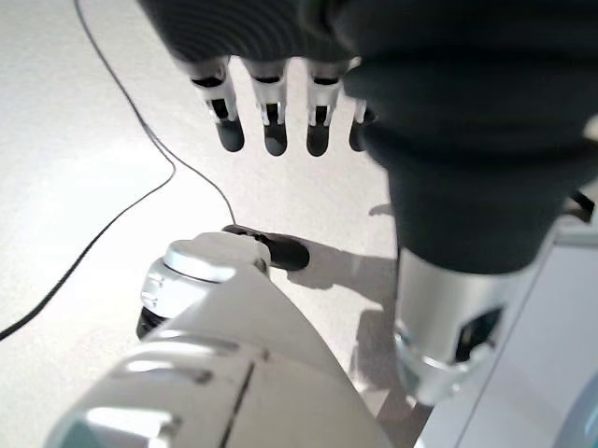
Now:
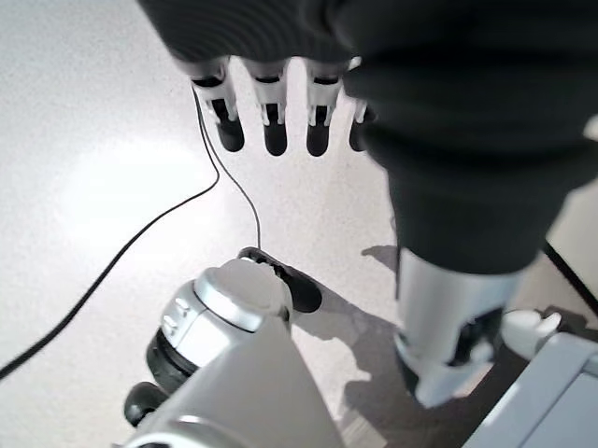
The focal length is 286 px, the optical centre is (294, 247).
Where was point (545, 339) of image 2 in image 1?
hidden
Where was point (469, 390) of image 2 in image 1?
hidden
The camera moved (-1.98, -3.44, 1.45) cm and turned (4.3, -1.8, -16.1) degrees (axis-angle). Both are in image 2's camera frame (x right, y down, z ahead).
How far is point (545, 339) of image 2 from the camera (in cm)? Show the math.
In image 1: hidden, so can't triangulate
Depth: about 57.5 cm
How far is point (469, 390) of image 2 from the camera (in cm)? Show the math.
In image 1: hidden, so can't triangulate
Depth: about 56.6 cm
